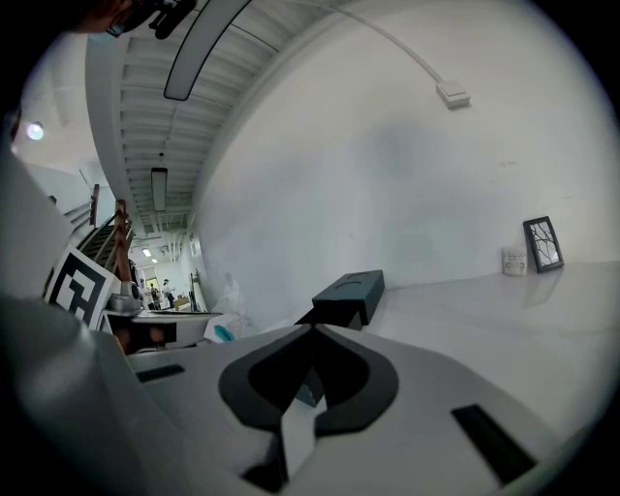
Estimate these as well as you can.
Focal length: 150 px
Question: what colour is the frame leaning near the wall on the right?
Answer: the frame is black.

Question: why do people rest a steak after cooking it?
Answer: resting lets the juices settle back into the meat so it stays moist when you cut it.

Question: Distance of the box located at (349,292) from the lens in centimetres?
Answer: 36.9 centimetres.

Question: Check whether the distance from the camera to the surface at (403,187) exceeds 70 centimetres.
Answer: No.

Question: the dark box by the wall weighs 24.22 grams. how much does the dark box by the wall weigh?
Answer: 24.22 grams

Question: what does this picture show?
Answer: it's a fisheye view past a gripper's jaws of a pale tabletop against a plain wall, with a few objects on it and a long room off to the left.

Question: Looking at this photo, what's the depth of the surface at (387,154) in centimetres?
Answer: 40.3 centimetres.

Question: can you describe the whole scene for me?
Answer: a gripper reaches over a light, shiny surface that runs along a bare wall, with a box, a small cup-like container and a little framed item on it. to the left there's a black and white square marker and a long room stretching into the background. strip lights hang from the ceiling above.

